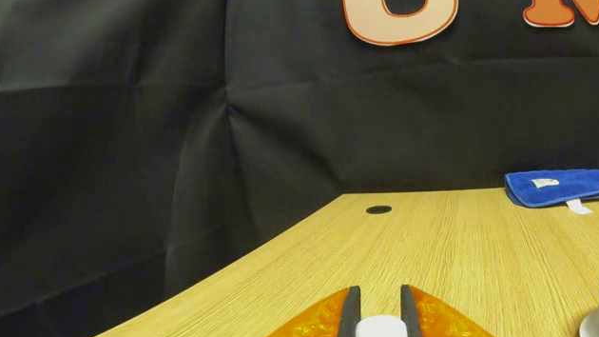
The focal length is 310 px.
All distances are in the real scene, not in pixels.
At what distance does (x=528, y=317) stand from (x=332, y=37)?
0.711 m

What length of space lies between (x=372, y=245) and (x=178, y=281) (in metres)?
0.446

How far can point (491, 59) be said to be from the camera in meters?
0.507

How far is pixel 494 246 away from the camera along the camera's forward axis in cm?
35.0

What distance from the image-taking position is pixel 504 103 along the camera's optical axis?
0.521m

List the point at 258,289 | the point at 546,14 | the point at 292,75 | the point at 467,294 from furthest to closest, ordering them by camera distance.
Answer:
1. the point at 292,75
2. the point at 546,14
3. the point at 258,289
4. the point at 467,294

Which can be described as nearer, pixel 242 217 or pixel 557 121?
pixel 557 121

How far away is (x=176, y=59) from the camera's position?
62.2cm

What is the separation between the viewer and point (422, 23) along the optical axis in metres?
0.555

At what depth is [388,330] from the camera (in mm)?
103

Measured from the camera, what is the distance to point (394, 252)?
1.325 ft

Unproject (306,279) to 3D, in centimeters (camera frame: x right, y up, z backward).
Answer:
(0.3, -15.8, -36.4)

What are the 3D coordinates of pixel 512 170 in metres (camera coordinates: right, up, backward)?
(0.468, -0.010, -0.557)

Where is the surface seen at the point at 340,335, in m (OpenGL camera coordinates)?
(0.012, -0.074, -0.102)

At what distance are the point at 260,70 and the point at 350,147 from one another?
32.0 cm

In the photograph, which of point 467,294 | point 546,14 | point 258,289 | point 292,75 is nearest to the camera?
point 467,294

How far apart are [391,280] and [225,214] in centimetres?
51.5

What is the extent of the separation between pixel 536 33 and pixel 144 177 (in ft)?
2.891

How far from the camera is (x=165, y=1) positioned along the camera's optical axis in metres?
0.568

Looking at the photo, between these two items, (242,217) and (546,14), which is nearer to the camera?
(546,14)

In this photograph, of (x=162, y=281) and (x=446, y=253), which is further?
(x=162, y=281)

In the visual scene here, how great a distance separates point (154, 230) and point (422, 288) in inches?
20.63

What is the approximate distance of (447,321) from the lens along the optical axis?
0.335 feet
